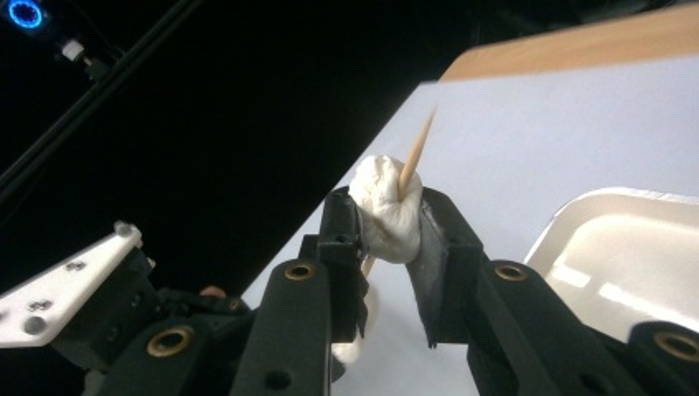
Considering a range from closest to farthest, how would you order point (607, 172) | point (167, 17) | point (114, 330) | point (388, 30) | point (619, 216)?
point (114, 330) → point (619, 216) → point (607, 172) → point (167, 17) → point (388, 30)

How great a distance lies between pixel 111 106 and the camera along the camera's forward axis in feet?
2.71

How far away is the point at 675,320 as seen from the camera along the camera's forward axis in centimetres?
17.8

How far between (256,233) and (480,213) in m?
0.77

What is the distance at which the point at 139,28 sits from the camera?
33.28 inches

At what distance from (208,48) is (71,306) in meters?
0.85

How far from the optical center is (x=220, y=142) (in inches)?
35.41

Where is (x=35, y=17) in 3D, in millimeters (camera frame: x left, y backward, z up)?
(680, -775, 391)

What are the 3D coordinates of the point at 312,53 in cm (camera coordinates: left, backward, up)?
(9.5, -93.4, 37.6)

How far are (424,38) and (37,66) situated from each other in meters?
0.97

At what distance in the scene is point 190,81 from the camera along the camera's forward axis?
33.84 inches

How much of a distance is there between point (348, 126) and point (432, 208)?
3.035 ft

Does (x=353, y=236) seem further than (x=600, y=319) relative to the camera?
No

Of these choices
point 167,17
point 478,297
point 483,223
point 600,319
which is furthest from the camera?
point 167,17

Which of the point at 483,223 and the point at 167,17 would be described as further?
the point at 167,17

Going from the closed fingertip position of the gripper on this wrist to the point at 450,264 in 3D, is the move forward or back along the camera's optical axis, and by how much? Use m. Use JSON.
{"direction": "back", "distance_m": 0.034}

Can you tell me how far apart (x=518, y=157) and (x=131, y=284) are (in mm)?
308

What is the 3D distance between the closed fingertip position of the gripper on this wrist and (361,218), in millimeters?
9

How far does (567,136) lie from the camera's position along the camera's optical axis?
0.30m

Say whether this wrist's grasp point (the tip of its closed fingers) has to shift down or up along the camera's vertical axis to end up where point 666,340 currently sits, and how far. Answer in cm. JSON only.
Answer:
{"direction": "down", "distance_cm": 1.7}

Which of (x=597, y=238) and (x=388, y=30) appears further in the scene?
(x=388, y=30)

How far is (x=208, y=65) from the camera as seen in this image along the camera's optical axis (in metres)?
0.86

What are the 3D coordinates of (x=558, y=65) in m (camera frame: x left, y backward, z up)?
(-0.232, -0.395, 0.147)

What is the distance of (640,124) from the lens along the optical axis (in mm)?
261

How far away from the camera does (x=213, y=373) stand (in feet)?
0.20

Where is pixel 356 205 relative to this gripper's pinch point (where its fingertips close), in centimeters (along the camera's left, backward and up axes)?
(0.6, 0.5, 0.4)

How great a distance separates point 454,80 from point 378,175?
47.6 centimetres
